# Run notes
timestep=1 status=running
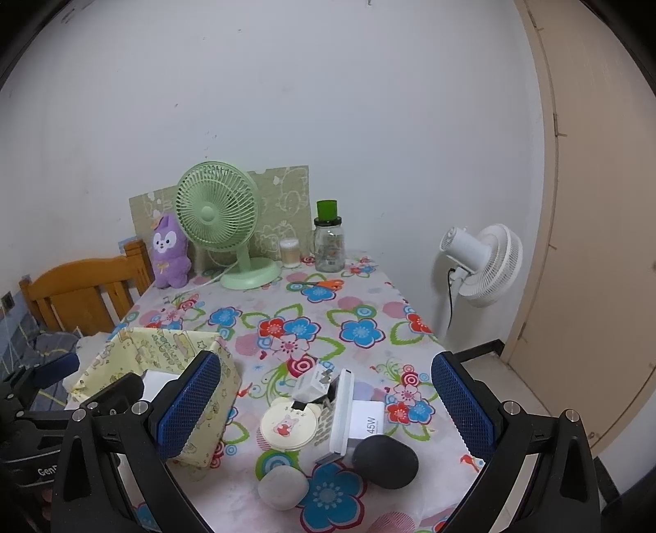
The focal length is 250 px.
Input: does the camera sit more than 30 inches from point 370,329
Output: No.
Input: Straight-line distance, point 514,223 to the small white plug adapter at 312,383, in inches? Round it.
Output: 43
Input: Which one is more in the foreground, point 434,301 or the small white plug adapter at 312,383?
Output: small white plug adapter at 312,383
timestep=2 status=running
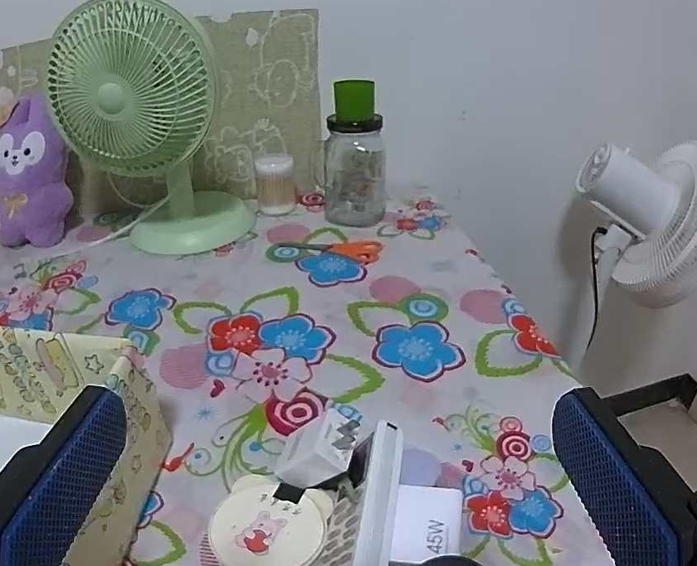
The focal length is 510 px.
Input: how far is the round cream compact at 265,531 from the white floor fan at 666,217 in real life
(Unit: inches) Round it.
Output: 28
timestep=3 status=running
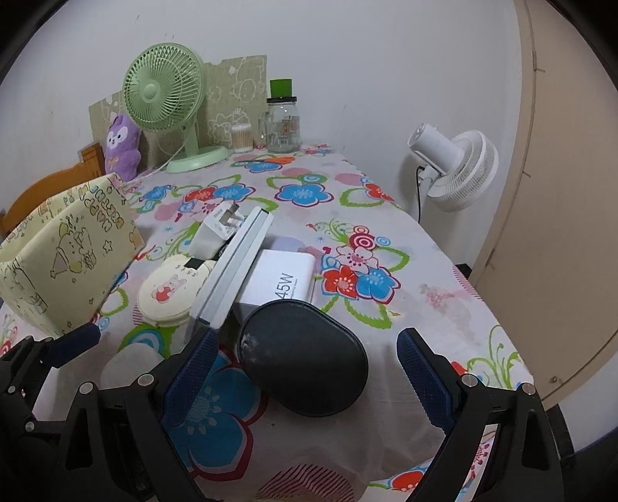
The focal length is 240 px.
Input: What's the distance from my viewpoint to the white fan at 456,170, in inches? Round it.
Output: 21
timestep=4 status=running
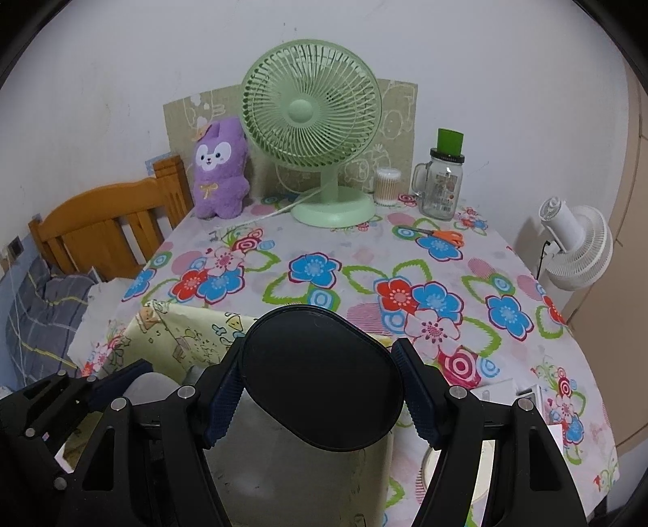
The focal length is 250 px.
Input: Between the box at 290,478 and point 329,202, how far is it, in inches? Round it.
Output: 18
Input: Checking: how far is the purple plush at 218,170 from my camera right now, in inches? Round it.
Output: 18
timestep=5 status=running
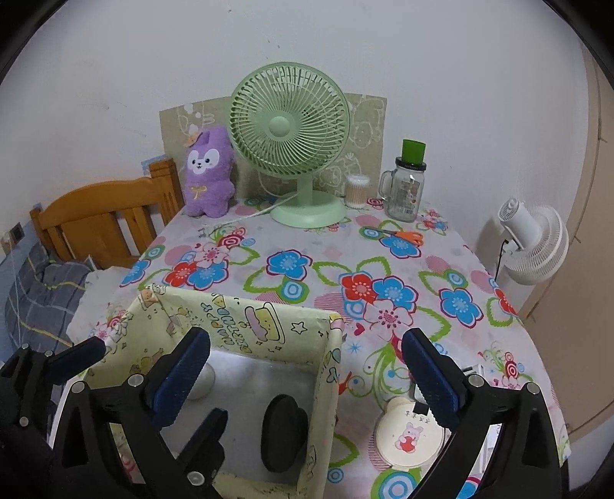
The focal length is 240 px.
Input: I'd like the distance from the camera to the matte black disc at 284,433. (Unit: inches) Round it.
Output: 6
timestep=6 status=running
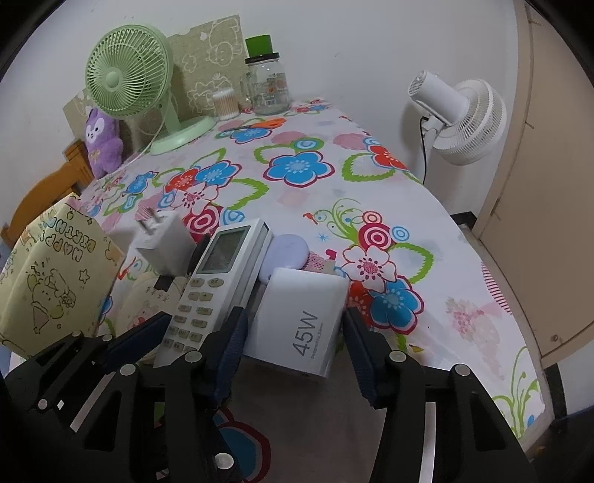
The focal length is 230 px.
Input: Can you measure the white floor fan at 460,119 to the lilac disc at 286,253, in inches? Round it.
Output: 24
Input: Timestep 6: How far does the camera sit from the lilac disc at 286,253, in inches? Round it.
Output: 6
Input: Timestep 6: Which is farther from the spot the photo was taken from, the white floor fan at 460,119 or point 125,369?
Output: white floor fan at 460,119
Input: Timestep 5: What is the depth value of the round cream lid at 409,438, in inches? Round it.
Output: 6
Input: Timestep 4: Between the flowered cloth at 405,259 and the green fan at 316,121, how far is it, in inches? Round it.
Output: 10
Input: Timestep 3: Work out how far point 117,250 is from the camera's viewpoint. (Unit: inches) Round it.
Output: 8
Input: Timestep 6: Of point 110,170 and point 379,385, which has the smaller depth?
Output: point 379,385
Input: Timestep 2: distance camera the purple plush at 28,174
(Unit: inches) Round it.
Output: 24
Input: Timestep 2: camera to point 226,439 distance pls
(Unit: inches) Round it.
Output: 14
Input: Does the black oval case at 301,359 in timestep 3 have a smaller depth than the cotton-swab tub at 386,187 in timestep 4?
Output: Yes.
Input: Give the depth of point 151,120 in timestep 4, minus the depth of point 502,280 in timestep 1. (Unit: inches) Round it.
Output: -7
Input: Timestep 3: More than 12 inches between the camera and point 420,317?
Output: No.
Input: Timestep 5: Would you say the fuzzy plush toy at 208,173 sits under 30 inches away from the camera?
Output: Yes.
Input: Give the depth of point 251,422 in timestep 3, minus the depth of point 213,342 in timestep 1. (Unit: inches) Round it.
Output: -7
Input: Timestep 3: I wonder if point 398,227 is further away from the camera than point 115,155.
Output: No.
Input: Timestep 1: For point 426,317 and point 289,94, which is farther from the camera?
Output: point 426,317
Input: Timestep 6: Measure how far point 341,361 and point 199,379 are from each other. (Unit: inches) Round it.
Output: 3
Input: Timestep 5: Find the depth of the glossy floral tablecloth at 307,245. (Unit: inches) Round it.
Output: 17
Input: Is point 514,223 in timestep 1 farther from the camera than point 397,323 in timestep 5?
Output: Yes.
